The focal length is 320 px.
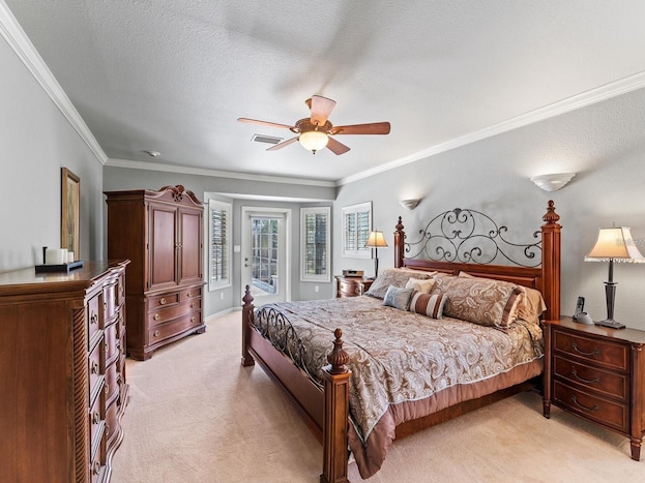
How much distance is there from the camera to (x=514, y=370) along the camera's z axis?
2.60m

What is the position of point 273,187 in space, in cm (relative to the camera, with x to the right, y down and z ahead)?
(-92, -102, 612)

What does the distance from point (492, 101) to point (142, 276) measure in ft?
14.0

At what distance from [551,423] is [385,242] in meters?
3.01

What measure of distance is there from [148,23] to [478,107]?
8.97 ft

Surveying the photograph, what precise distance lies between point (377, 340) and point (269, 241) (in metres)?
4.82

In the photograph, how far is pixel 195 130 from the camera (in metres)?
3.64

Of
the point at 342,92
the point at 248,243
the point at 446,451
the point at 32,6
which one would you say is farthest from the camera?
the point at 248,243

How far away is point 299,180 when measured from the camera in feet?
20.8

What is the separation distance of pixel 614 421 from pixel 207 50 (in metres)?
3.75

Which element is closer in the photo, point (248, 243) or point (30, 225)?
point (30, 225)

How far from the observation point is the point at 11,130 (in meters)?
1.96

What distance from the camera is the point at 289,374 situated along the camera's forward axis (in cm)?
260

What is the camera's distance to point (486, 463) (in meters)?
2.10

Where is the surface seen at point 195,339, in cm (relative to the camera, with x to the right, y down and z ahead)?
(-185, 143, 469)

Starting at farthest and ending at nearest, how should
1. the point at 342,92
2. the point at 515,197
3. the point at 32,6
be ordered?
1. the point at 515,197
2. the point at 342,92
3. the point at 32,6

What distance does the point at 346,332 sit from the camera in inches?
102

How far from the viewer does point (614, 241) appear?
2378 millimetres

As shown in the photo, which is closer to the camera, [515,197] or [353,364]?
[353,364]

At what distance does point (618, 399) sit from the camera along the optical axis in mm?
2205

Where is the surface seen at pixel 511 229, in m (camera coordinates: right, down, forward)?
(2.03, -0.13, 3.45)

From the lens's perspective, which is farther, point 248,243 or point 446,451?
point 248,243

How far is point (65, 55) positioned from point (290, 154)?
2.70 meters
